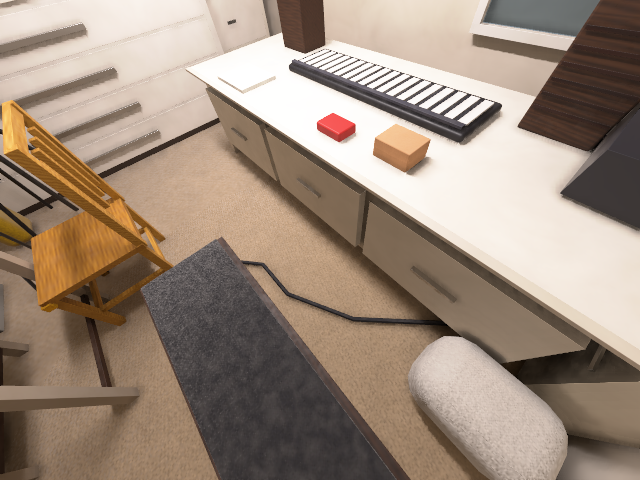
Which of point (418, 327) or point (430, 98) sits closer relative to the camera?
point (430, 98)

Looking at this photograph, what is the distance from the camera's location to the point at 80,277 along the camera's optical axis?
45.33 inches

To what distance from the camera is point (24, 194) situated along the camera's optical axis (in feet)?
6.762

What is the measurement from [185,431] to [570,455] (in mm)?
1741

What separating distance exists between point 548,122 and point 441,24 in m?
1.238

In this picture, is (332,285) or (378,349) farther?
(332,285)

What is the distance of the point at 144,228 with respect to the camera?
66.05 inches

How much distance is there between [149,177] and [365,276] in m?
2.361

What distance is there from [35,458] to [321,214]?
196.3cm

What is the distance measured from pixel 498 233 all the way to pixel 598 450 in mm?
971

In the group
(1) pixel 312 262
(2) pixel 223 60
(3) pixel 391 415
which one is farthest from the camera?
(2) pixel 223 60

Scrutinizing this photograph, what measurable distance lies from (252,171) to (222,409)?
1956mm

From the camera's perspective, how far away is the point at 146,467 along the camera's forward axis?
108.6 cm

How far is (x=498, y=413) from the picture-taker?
82.7 centimetres

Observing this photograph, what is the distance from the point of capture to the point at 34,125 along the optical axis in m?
1.058

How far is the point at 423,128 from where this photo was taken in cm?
111.4

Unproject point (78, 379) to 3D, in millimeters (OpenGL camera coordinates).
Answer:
(-1409, -814, -1325)

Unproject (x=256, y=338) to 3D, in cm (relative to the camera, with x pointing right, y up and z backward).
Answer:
(-24.0, -37.3, -86.0)

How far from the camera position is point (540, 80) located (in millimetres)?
1419

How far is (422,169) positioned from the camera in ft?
3.139

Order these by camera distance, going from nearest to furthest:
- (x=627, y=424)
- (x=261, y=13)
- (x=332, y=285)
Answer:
(x=627, y=424) < (x=332, y=285) < (x=261, y=13)

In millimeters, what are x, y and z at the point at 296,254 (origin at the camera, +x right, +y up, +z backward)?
(-172, -106, -1666)

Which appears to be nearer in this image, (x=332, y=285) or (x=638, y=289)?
(x=638, y=289)
